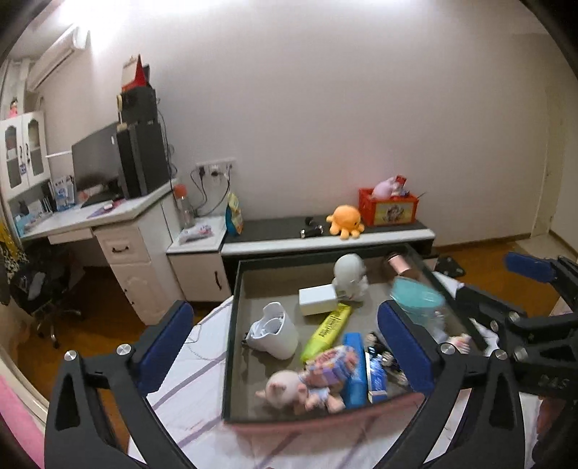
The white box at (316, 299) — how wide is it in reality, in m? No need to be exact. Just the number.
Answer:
0.05
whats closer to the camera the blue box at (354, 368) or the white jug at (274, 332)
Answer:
blue box
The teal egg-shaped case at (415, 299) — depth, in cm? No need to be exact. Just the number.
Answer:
21
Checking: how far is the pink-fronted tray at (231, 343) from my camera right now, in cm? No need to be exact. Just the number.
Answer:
21
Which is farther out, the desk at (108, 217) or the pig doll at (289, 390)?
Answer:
desk
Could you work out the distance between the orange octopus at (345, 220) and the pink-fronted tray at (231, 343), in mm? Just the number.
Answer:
969
